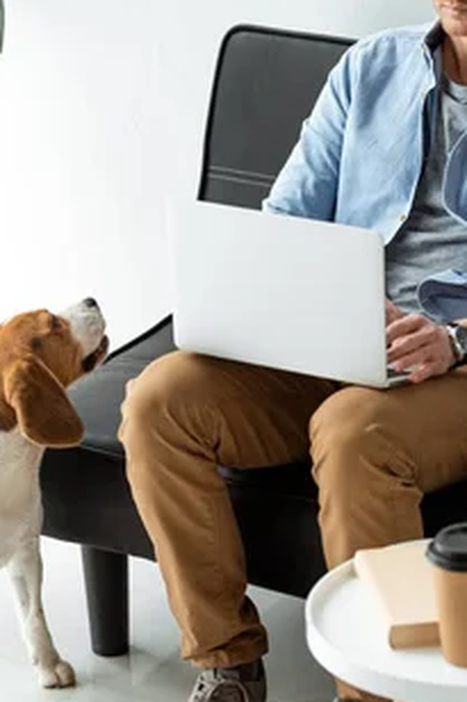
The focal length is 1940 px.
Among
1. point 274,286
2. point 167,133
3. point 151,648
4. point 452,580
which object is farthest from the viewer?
point 167,133

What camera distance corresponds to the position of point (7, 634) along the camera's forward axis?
2922mm

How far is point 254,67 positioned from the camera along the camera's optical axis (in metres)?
2.98

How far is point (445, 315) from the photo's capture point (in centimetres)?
260

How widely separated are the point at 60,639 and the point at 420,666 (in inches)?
42.9

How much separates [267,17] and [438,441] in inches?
41.3

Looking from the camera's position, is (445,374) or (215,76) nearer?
(445,374)

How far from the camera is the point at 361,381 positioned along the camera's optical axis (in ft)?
7.91

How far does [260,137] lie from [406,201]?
0.39 m

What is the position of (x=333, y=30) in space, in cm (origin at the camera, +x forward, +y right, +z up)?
(314, 16, 52)

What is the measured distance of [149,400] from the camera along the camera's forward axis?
8.27 feet

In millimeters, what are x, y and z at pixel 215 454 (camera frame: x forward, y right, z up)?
(2519, -24, -134)

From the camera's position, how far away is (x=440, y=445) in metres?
2.41

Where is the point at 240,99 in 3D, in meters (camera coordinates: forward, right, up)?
(2.98, 0.01, 0.39)

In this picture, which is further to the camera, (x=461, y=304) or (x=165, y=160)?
(x=165, y=160)

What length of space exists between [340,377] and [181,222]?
0.28 m

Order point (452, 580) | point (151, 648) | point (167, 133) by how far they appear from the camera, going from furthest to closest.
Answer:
point (167, 133) → point (151, 648) → point (452, 580)

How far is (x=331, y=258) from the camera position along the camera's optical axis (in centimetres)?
231

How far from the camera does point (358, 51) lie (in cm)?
277

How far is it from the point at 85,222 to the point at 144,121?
0.25 meters

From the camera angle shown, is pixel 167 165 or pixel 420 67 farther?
pixel 167 165

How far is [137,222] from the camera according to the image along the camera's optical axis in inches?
137

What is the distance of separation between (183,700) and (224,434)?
16.8 inches
